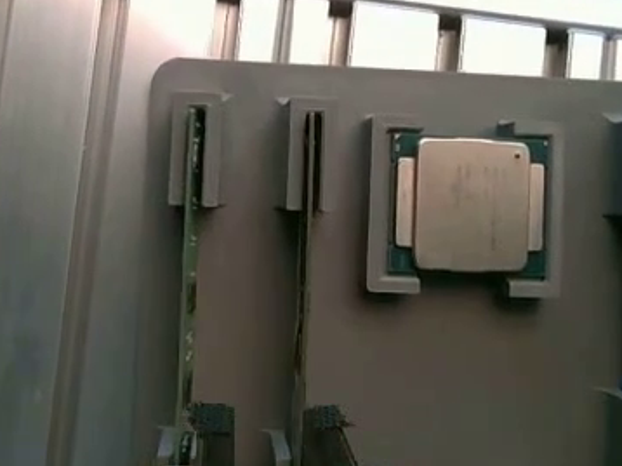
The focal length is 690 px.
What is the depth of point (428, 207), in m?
0.220
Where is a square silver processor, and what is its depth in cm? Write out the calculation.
Location: (471, 179)
Opposite edges: (470, 272), (474, 140)
Size in the image = √((474 - 470)² + (272 - 140)²) = 132 px
True size ≈ 4.3 cm
Depth = focal length · true size / size in the image = 690 · 4.3 / 132 = 22.5 cm
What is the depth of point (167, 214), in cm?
23.5
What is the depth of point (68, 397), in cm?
23.4
